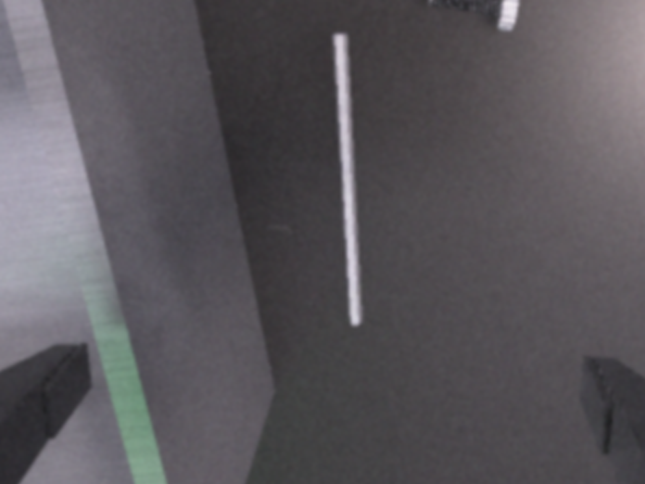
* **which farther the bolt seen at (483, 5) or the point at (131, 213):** The bolt seen at (483, 5)
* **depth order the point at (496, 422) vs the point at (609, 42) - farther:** The point at (496, 422)
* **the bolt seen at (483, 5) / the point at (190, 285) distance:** 9.4 centimetres
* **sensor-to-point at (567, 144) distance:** 20.0 centimetres
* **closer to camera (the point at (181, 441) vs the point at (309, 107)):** The point at (181, 441)
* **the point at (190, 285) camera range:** 17.2 centimetres
